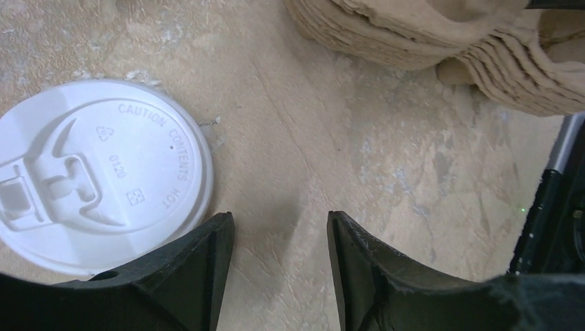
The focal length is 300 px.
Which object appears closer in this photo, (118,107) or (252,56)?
(118,107)

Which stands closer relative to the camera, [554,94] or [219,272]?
[219,272]

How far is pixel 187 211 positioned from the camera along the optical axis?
0.443 feet

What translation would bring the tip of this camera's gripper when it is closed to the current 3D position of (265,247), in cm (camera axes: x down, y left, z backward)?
(2.0, 1.0, -2.1)

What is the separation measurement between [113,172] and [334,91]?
5.10 inches

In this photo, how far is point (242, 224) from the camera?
6.52 inches

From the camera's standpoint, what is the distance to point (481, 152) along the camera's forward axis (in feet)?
0.74

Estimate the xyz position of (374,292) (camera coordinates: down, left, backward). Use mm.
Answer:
(31, -19, -73)

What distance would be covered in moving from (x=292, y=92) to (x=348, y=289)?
11.6 cm

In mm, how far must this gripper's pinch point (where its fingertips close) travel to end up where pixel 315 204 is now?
37

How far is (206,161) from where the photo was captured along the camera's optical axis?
0.473 ft

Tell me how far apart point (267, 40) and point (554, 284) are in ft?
0.57

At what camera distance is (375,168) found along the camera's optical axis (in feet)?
0.64

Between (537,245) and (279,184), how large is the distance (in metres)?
0.22

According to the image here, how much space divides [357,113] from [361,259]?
123mm

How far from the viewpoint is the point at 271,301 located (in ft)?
0.56

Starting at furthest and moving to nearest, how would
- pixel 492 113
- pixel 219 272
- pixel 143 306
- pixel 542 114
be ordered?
pixel 492 113
pixel 542 114
pixel 219 272
pixel 143 306

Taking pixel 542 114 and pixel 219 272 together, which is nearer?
pixel 219 272

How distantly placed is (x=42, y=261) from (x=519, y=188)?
0.31 m

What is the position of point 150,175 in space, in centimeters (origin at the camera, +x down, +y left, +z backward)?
(0.3, 6.5, -13.1)

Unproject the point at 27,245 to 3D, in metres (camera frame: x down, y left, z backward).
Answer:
(0.030, 0.104, -0.113)

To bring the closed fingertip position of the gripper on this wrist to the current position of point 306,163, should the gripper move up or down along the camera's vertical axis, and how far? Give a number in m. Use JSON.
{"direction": "up", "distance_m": 0.028}

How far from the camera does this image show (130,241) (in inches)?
4.93

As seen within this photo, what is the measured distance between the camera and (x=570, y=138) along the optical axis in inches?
10.06

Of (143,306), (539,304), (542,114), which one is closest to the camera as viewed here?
(539,304)

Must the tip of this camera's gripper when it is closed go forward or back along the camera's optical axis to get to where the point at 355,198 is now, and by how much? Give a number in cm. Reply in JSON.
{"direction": "forward", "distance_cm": 4.1}

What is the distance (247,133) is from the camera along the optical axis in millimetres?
168
